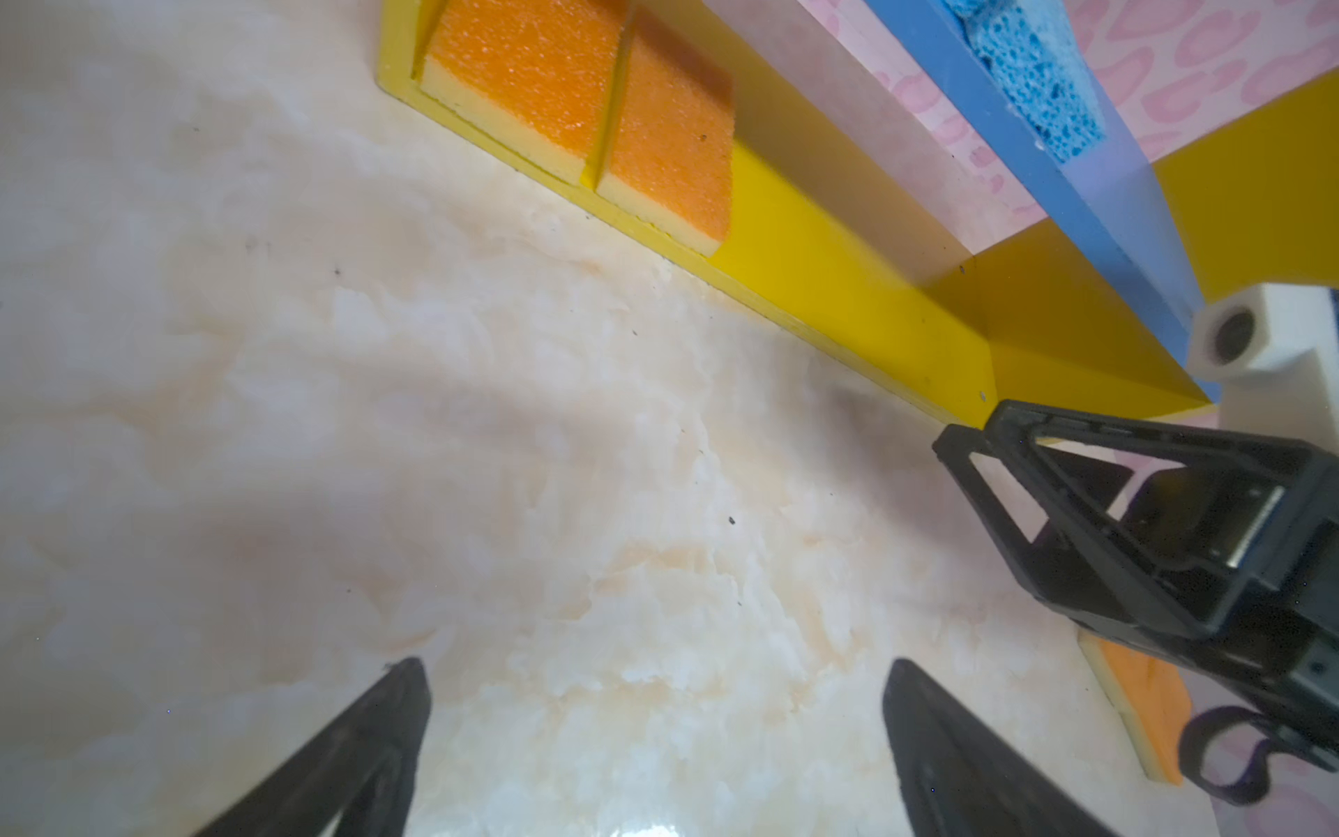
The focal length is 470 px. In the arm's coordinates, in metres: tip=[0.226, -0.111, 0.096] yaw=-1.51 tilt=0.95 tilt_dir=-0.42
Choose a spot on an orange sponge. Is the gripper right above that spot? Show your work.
Orange sponge: pixel (518, 62)
Where the gripper would land: (507, 651)
Gap right in the image ≈ -0.027 m (as if seen from straight overhead; perspective puts the point's pixel right of the landing spot)
Gap up in the image ≈ 0.213 m
Image right, in the arm's axes = (cos(yaw), sin(yaw)) = (cos(-1.51), sin(-1.51)) = (0.061, -0.998)
Image up, in the arm's axes = (-sin(yaw), cos(yaw)) = (0.998, 0.061)
Move = gap right × image right + gap up × image up = -0.027 × (0.061, -0.998) + 0.213 × (0.998, 0.061) = (0.211, 0.040) m
New position = tip + move = (0.226, -0.111) + (0.211, 0.040) = (0.437, -0.071) m
Length of the move = √(0.211² + 0.040²) = 0.215 m
Lined up (within 0.02 m)? 0.215 ≥ 0.02, so no
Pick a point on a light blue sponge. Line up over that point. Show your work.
Light blue sponge: pixel (1020, 36)
Where the gripper would land: (507, 651)
Gap right in the image ≈ 0.102 m
Gap up in the image ≈ 0.175 m
Image right, in the arm's axes = (cos(yaw), sin(yaw)) = (cos(-1.51), sin(-1.51)) = (0.061, -0.998)
Image up, in the arm's axes = (-sin(yaw), cos(yaw)) = (0.998, 0.061)
Move = gap right × image right + gap up × image up = 0.102 × (0.061, -0.998) + 0.175 × (0.998, 0.061) = (0.181, -0.091) m
New position = tip + move = (0.226, -0.111) + (0.181, -0.091) = (0.407, -0.202) m
Length of the move = √(0.181² + (-0.091)²) = 0.203 m
Lined up already (within 0.02 m)? 0.203 ≥ 0.02, so no
